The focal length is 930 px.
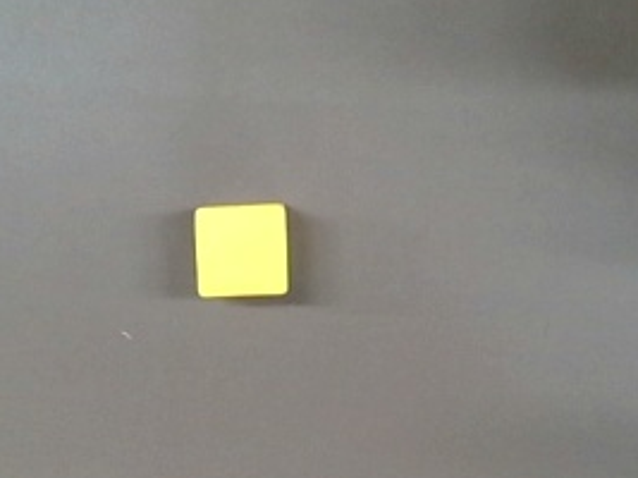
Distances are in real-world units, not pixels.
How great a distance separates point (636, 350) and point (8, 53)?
0.414 meters

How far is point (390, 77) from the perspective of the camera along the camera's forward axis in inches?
21.85

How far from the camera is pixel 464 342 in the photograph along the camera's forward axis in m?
0.564

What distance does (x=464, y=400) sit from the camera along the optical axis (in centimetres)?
56.6

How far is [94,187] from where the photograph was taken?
0.553 metres

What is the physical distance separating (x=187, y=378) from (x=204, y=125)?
0.153m

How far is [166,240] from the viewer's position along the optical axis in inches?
21.89

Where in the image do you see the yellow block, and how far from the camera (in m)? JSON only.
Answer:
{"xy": [244, 252], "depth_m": 0.506}

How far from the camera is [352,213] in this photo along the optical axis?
1.832ft

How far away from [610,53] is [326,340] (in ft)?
0.762

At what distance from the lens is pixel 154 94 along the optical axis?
0.551m

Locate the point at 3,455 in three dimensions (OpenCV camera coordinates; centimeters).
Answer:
(-20.0, 13.7, 55.9)

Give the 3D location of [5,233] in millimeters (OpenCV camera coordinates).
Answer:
(-191, -4, 552)

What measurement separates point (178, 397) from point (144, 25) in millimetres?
224

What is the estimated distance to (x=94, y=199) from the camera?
55.3 centimetres
